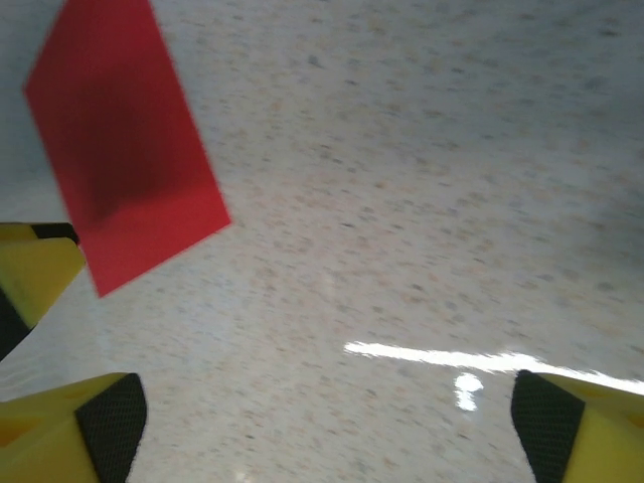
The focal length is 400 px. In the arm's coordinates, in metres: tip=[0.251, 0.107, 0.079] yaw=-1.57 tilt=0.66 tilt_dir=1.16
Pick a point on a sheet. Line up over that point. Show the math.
Sheet: at (122, 171)
Where the gripper would land: (437, 303)
Offset right in the picture ~ -0.216 m
Offset up in the picture ~ 0.049 m
Picture right, in the arm's axes = (cos(yaw), sin(yaw)) = (cos(-1.57), sin(-1.57)) = (0.001, -1.000)
Picture up, in the arm's axes = (-sin(yaw), cos(yaw)) = (1.000, 0.001)
Move = offset right * picture right + offset up * picture up = -0.216 * (0.001, -1.000) + 0.049 * (1.000, 0.001) = (0.049, 0.216) m
Goal = tip + move = (0.251, 0.107) + (0.049, 0.216) = (0.300, 0.323) m
Distance to move = sqrt(0.049**2 + 0.216**2) = 0.221 m
Lined up already (within 0.02 m)? 0.221 >= 0.02, so no
